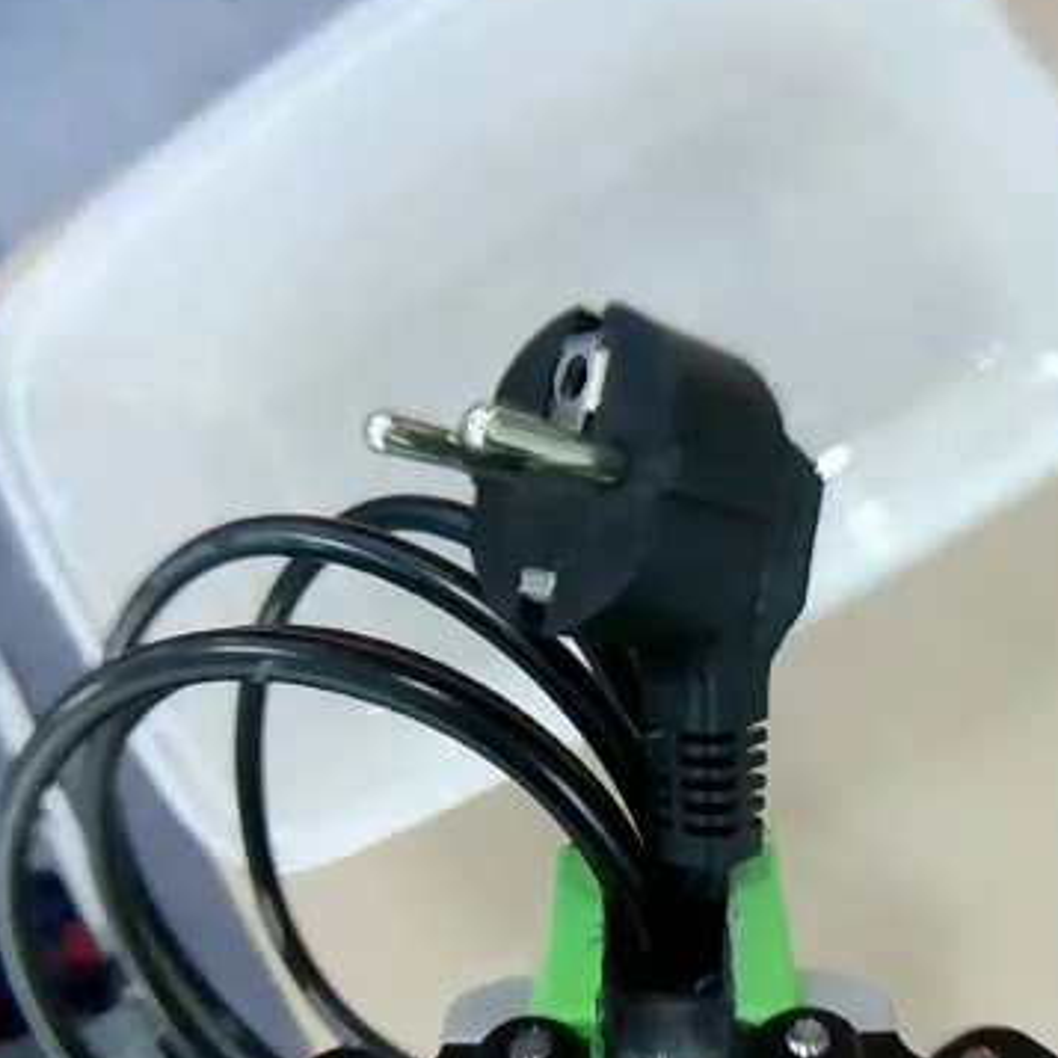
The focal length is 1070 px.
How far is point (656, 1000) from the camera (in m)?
0.14
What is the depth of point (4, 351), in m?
0.29
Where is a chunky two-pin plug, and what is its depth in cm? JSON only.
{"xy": [647, 514], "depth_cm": 10.6}
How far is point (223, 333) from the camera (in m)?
0.37
